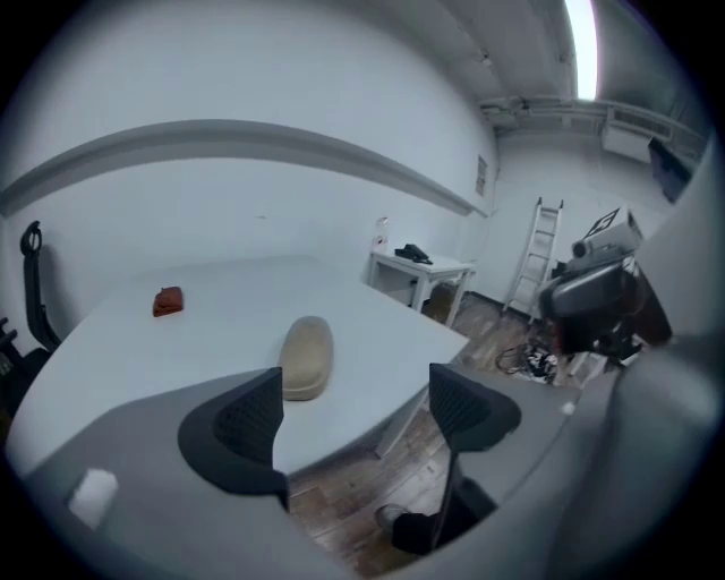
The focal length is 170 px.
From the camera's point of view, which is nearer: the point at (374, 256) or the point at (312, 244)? The point at (312, 244).
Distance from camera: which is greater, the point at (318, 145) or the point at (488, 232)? The point at (488, 232).
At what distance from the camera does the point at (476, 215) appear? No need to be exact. 2.4m.
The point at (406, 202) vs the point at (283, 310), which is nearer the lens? The point at (283, 310).
